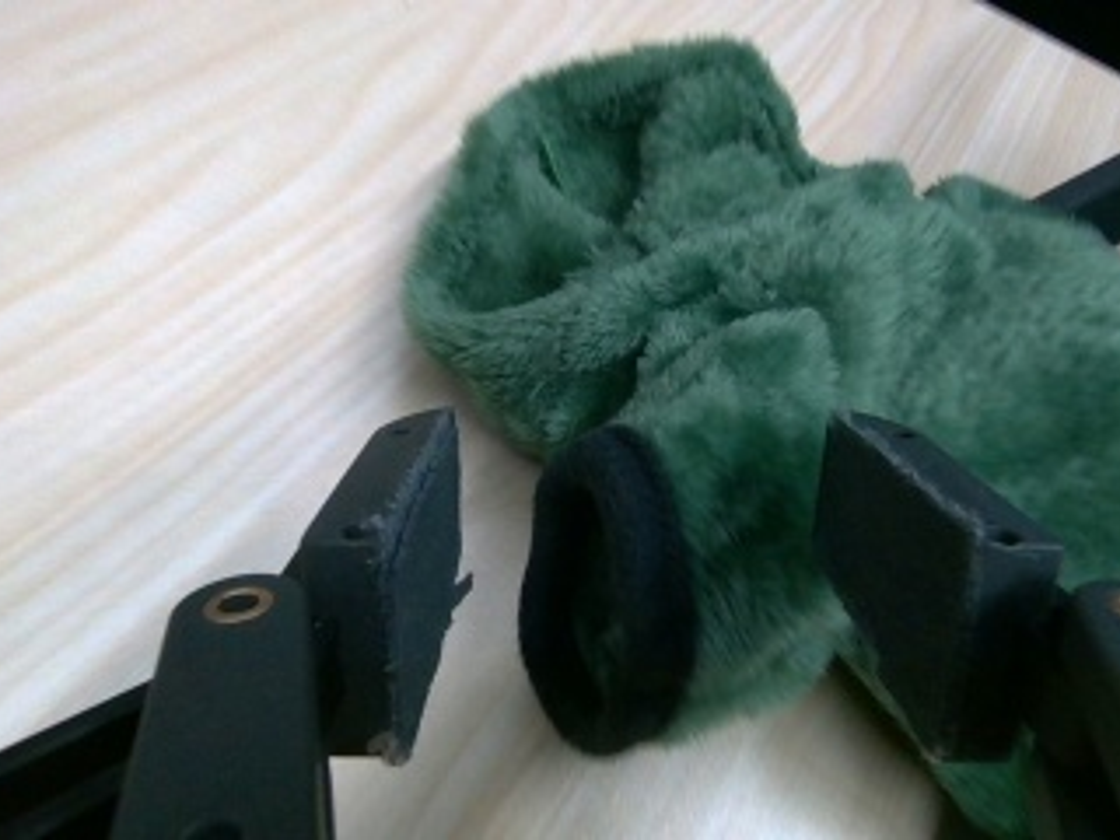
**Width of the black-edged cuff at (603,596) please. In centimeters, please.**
roughly 3.0 centimeters

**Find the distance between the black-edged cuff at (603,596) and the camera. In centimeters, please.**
roughly 12.1 centimeters

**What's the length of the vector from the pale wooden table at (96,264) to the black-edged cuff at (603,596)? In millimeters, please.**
roughly 143 millimeters

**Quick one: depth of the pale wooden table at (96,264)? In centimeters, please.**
roughly 17.5 centimeters

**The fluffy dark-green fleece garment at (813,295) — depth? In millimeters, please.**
roughly 143 millimeters

